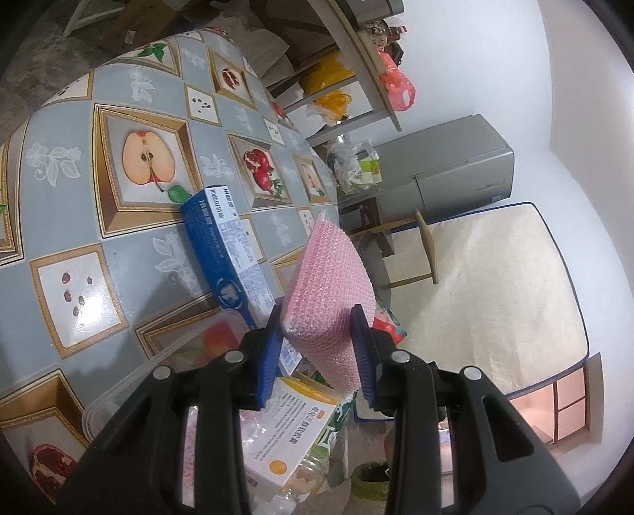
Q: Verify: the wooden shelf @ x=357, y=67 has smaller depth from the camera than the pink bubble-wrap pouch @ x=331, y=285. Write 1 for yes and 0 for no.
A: 0
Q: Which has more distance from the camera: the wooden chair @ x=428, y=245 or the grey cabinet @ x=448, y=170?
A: The grey cabinet
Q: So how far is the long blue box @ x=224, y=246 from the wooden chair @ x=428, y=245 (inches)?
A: 50.2 inches
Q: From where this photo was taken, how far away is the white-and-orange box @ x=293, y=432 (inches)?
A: 6.9 inches
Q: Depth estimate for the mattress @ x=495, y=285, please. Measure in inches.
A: 56.1 inches
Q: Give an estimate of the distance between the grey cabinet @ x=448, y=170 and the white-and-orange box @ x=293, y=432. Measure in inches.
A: 74.5 inches
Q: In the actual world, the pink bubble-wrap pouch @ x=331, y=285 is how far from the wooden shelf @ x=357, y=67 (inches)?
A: 26.7 inches
